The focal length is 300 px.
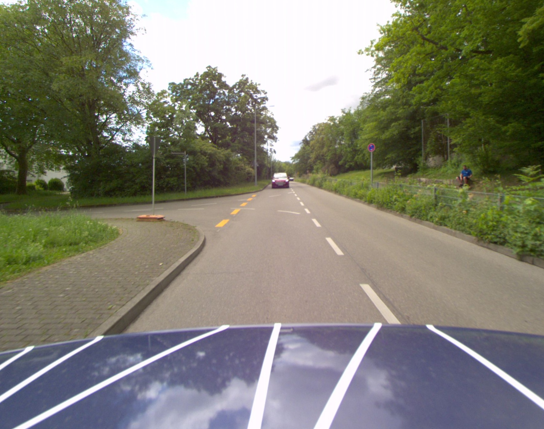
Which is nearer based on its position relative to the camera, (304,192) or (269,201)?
(269,201)

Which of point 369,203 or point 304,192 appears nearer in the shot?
point 369,203

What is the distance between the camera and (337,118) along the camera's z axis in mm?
68650

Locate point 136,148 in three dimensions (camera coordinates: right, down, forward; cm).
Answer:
(-1130, -554, 2434)

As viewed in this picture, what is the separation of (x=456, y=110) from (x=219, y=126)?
74.5 ft

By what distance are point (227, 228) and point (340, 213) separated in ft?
15.1

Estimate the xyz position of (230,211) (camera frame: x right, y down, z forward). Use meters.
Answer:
(-2.01, -0.19, 14.37)

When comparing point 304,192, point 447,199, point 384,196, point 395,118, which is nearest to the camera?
point 447,199

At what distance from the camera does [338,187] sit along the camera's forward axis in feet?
67.1

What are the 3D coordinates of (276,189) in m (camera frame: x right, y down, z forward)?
(0.45, -2.51, 29.14)

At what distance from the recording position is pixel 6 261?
16.5 ft

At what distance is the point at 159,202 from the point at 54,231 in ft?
43.0

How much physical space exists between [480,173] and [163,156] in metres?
20.9

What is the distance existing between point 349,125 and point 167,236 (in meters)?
64.2

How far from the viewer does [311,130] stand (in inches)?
2990

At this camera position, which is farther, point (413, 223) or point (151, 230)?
point (151, 230)

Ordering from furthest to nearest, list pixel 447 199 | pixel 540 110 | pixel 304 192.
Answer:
pixel 304 192 → pixel 540 110 → pixel 447 199

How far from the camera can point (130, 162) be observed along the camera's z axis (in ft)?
69.2

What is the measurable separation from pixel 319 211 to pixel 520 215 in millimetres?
8367

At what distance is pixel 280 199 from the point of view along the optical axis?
19.2 meters

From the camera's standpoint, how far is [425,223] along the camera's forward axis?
810cm

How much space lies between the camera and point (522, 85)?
35.5 ft

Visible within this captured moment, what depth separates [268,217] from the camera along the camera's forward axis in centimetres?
1170
